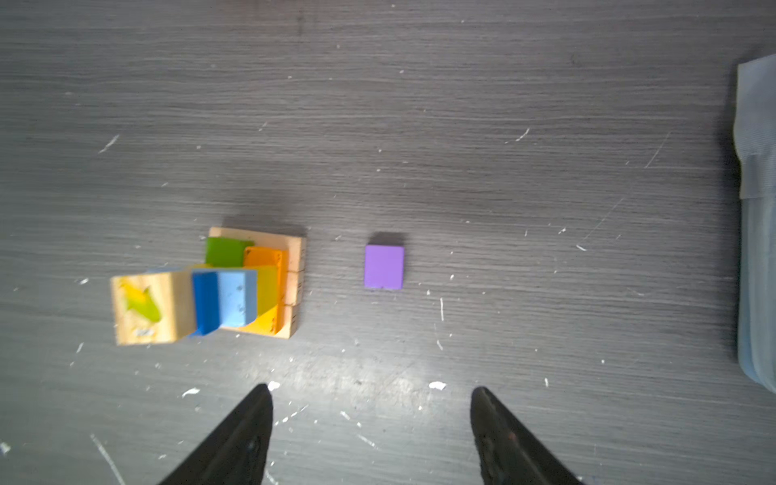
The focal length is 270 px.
Measured side to side, is the purple cube larger than 50 millimeters?

No.

What is the depth value of the purple cube (millimeters)? A rough figure will do. Digits only.

202

